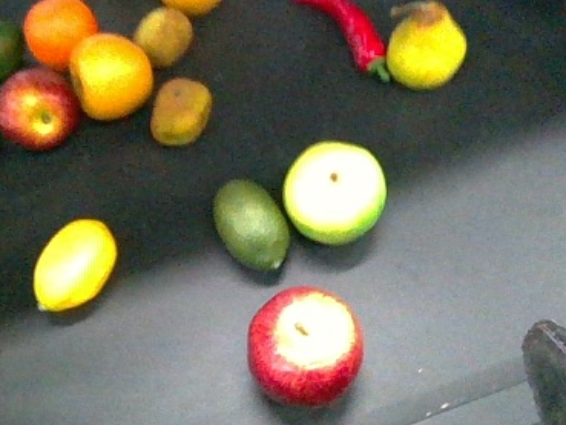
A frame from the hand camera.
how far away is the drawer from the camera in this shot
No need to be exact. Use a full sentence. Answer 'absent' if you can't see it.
absent
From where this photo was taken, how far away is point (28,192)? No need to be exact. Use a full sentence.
Point (28,192) lies at roughly 23 in from the camera.
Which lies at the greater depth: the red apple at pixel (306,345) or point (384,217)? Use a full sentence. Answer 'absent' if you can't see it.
Given the red apple at pixel (306,345) and point (384,217), the farther one from the lens is point (384,217).
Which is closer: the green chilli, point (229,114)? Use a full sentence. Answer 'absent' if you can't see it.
absent
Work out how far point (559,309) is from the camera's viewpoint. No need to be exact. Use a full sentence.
Along the camera's viewing axis, point (559,309) is 20 in out.
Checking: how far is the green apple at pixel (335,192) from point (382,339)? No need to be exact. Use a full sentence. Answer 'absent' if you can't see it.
The straight-line distance between the green apple at pixel (335,192) and point (382,339) is 5 in.
